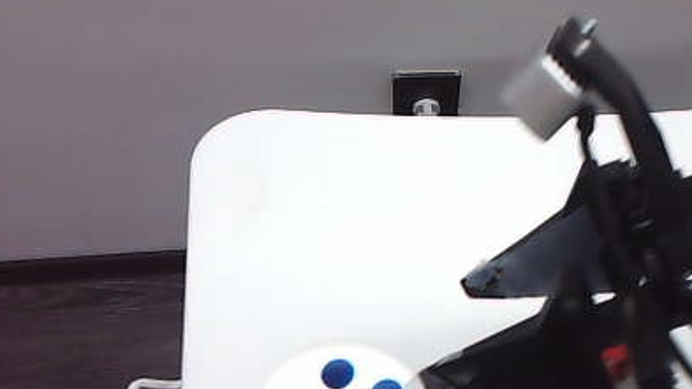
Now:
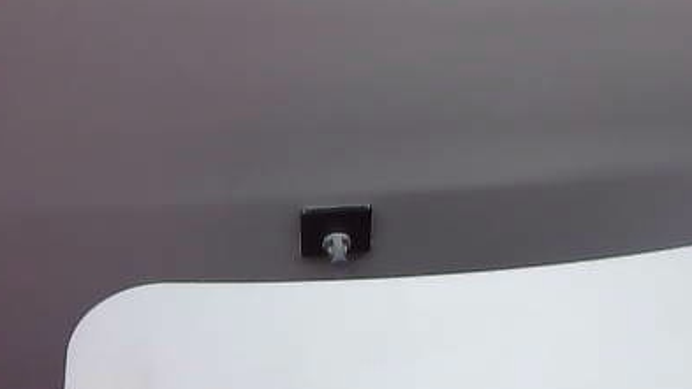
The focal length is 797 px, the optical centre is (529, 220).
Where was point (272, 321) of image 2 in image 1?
[372, 147]
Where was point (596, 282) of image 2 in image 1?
[682, 131]
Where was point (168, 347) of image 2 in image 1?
[279, 164]
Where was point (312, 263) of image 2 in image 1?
hidden
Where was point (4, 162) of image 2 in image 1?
[121, 11]
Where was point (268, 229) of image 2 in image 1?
[362, 92]
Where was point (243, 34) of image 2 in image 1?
out of view
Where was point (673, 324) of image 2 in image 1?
out of view
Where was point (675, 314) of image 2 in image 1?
out of view
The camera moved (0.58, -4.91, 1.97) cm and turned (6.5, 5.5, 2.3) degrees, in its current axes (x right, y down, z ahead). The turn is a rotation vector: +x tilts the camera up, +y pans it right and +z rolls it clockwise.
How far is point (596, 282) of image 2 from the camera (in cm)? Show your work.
In image 1: (682, 131)
Lens distortion: small
Without the rotation = (682, 131) rotated by (-6.5, -5.5, -2.3) degrees = (601, 218)
Disparity in y = 218 − 282 = -64 px
Pixels from centre = 218 − 220 = -2 px
Depth = (focal length × move down − pixels from centre × move ahead) / disparity = (797 × (-4.91) − (-2) × 1.97) / (-64) = (-3913.27 − (-3.94)) / (-64) = -3909.33 / (-64) = 61.1 cm
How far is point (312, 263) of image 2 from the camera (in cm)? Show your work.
In image 1: hidden, so can't triangulate
Estimated depth ≈ 105.4 cm
